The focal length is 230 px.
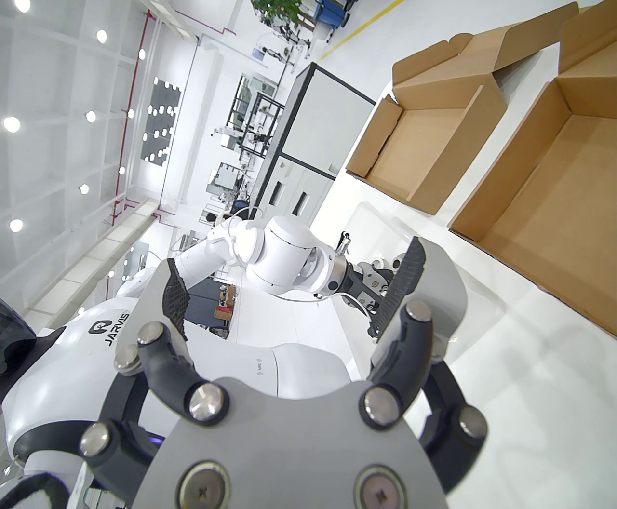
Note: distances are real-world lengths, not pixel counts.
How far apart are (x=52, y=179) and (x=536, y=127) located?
5.646 metres

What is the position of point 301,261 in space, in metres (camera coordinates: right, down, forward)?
(0.007, 0.018, 0.323)

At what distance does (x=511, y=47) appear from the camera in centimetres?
30.1

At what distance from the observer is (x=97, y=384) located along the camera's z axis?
0.317 m

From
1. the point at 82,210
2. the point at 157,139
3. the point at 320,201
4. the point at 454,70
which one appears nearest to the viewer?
the point at 454,70

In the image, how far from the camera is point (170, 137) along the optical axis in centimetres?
558.2

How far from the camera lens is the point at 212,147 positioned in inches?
224.92

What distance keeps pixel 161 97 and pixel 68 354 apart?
6714 millimetres

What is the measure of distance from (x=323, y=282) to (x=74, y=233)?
6.207m

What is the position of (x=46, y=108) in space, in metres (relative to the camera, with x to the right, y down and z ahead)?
(-3.623, -2.047, 3.083)

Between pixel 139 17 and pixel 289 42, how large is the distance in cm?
295.4

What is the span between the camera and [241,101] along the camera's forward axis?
207.06 inches

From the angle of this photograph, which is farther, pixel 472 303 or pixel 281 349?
pixel 281 349

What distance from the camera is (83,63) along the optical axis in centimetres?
336.3

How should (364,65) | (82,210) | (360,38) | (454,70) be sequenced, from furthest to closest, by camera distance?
(82,210), (360,38), (364,65), (454,70)

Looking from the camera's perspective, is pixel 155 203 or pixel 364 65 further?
pixel 155 203

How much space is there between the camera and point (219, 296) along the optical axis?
576.3 cm

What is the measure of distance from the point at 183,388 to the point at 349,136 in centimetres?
119.0

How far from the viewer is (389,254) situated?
1.637 feet

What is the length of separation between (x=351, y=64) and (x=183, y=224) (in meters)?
5.397

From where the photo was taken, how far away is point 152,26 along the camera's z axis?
4427 millimetres

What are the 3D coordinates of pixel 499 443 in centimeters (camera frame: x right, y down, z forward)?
(23.5, 22.4, 23.6)

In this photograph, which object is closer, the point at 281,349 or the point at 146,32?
the point at 281,349
